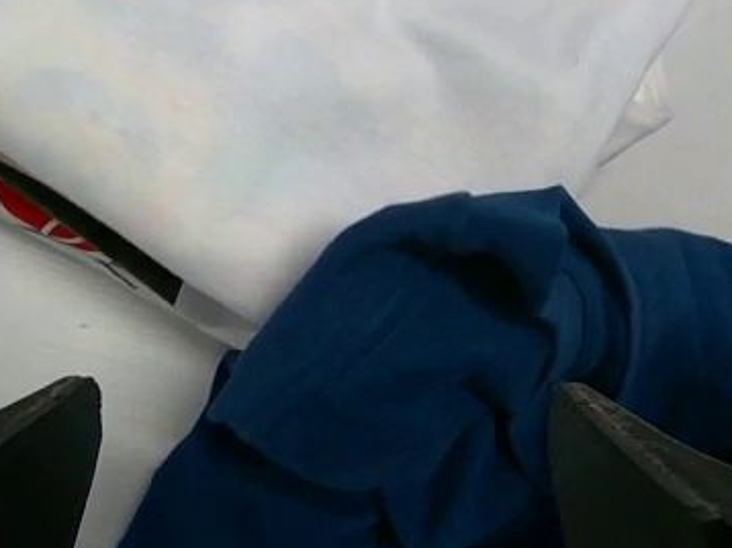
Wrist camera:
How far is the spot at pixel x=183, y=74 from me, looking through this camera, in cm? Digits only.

21.2

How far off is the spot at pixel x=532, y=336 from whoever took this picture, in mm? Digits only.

227

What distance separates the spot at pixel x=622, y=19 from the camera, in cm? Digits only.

24.5

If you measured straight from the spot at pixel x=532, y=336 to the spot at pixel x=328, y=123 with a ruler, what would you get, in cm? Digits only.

8.2

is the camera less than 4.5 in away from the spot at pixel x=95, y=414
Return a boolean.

False

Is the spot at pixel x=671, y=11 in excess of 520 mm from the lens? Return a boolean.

False

